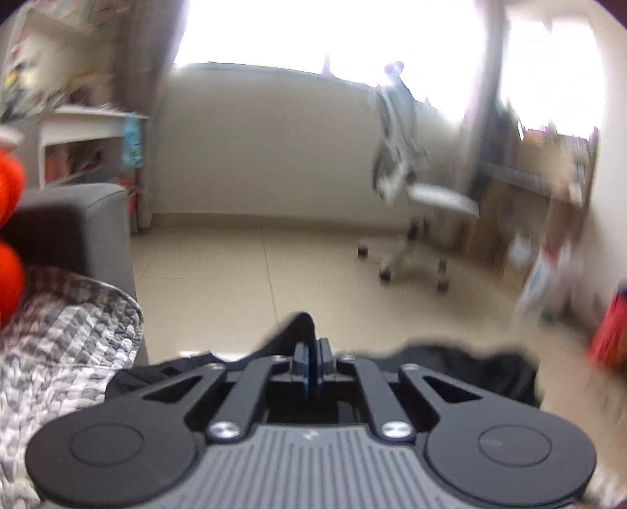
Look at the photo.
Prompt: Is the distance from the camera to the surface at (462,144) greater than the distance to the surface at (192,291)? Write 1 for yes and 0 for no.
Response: 1

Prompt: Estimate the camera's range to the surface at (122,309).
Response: Around 38 centimetres

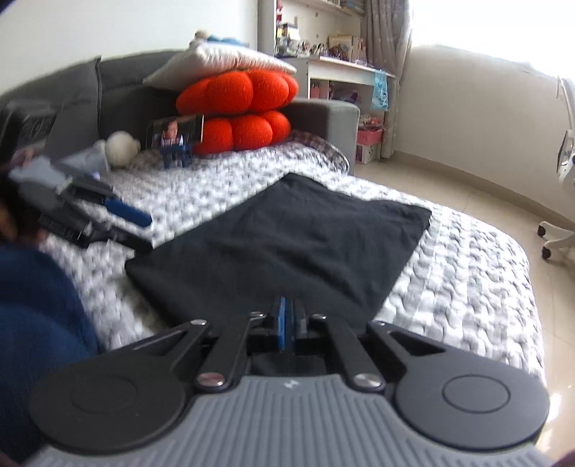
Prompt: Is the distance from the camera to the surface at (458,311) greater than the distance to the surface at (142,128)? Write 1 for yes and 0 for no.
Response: 0

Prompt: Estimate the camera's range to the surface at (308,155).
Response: Around 73 centimetres

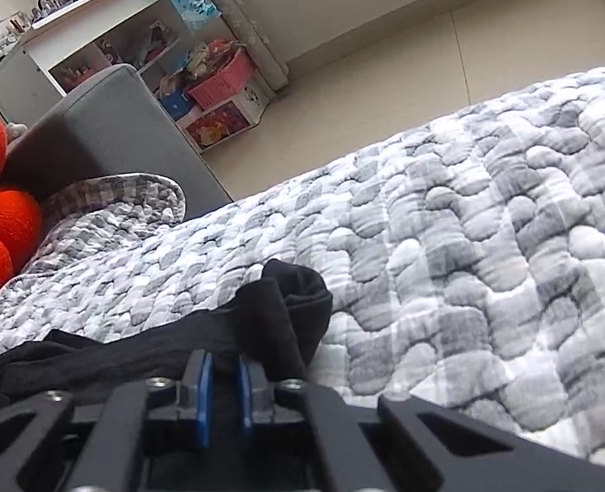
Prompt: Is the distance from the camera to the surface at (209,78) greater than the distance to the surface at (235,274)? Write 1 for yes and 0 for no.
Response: 1

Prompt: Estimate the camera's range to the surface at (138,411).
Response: Around 8 centimetres

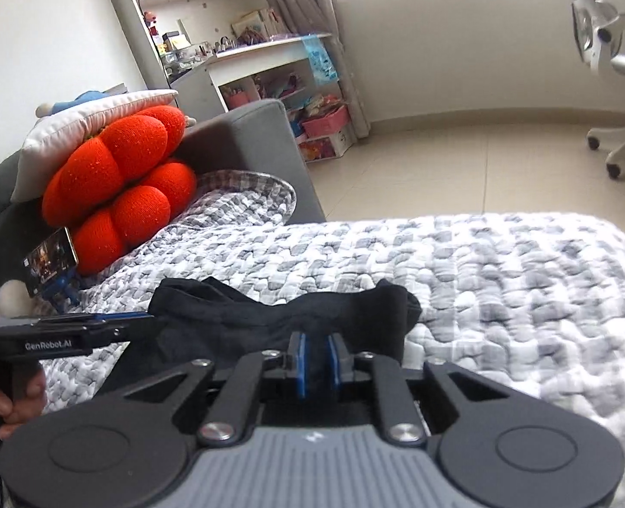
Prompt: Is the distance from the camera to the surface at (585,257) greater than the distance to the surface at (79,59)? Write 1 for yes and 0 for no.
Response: 0

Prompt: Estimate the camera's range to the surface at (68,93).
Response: Around 86 centimetres

